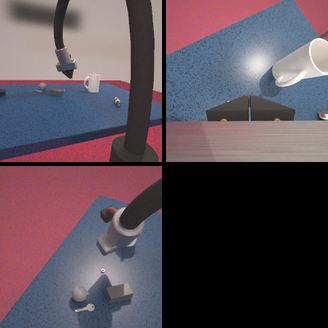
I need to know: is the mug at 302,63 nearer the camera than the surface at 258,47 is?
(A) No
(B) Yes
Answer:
B
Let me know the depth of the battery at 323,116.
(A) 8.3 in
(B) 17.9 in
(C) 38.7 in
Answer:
A
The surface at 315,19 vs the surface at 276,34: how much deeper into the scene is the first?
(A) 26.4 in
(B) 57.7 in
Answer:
B
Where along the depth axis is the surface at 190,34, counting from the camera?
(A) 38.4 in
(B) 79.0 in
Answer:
A
